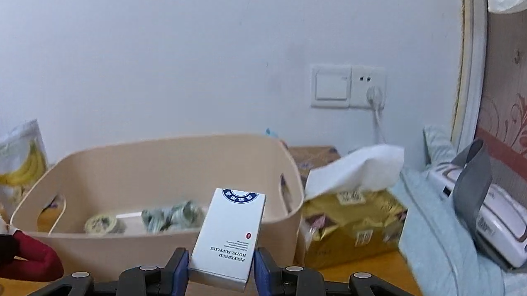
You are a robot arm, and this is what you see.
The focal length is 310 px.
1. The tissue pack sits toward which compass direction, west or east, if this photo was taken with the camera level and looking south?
west
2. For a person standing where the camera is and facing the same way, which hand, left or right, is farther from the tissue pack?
left
